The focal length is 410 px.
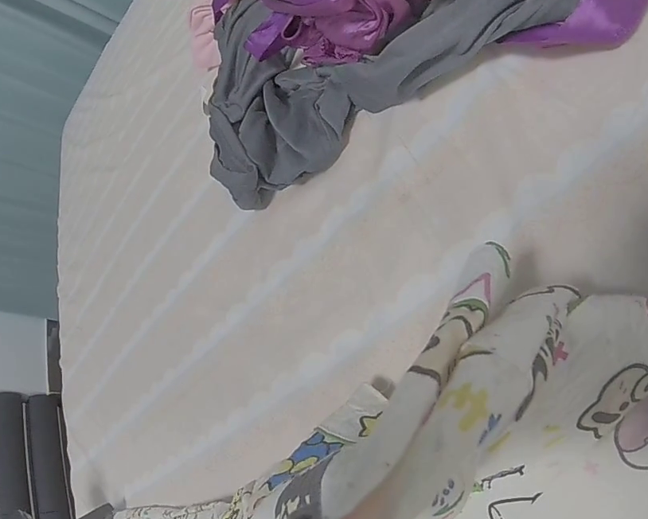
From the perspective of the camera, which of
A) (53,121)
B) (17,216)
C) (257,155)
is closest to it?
(257,155)

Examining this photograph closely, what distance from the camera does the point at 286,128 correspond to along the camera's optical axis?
0.30m

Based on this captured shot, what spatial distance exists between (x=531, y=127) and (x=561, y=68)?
40 millimetres

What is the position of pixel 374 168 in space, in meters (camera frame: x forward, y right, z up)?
(0.267, 0.033, 0.060)

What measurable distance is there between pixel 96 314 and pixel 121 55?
0.62 m

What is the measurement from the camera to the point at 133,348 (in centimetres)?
44.4

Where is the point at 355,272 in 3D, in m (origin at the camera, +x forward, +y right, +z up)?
(0.258, 0.020, -0.008)

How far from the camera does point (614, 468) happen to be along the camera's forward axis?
0.447 ft

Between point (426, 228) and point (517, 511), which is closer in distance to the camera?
point (517, 511)

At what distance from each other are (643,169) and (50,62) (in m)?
1.64

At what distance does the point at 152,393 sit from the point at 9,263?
1910 millimetres

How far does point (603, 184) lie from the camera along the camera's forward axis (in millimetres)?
173

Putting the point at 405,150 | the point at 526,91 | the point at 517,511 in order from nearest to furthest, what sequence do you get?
the point at 517,511
the point at 526,91
the point at 405,150

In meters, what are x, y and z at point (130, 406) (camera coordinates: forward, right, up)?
(0.422, -0.220, -0.164)

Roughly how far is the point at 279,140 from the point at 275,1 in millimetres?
102

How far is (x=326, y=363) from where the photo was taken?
254 millimetres

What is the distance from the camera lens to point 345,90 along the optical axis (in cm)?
27.2

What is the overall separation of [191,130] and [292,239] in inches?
9.73

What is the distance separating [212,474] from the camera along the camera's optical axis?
0.30 metres

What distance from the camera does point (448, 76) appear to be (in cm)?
24.3

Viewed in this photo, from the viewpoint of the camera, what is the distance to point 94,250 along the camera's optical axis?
61.9 cm

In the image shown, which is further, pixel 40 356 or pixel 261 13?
pixel 40 356

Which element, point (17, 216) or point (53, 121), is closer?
point (53, 121)
